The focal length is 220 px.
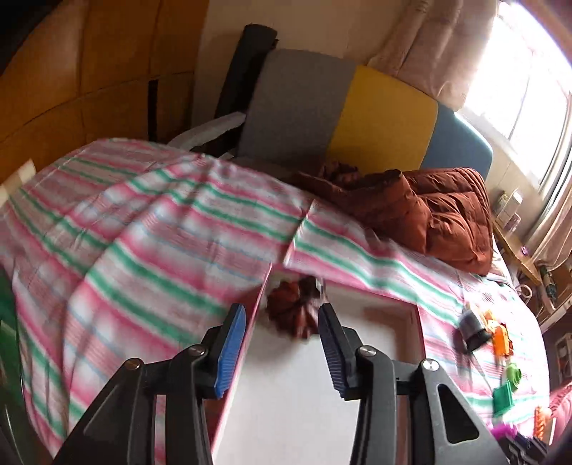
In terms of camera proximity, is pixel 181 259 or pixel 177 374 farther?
pixel 181 259

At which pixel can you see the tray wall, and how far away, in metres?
(411, 327), 0.220 metres

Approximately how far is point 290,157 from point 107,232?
77.9 centimetres

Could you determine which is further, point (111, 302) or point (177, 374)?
point (111, 302)

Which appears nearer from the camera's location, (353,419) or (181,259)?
(353,419)

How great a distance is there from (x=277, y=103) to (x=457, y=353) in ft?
3.147

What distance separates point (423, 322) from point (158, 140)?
4.224 feet

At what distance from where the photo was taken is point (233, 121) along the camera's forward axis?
2.443 ft

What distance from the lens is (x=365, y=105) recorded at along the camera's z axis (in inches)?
26.39

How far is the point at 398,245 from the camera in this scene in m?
0.348

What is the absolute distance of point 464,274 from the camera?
1.190ft

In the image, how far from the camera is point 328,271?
0.905ft

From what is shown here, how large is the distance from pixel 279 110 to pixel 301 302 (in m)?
0.842

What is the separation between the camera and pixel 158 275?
0.222 m

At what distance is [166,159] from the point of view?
0.391 m

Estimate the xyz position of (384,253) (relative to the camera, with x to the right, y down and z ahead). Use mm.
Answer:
(167, 6, 327)

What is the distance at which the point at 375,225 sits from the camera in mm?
360

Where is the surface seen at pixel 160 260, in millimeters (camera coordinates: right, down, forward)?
(-145, 13, 236)
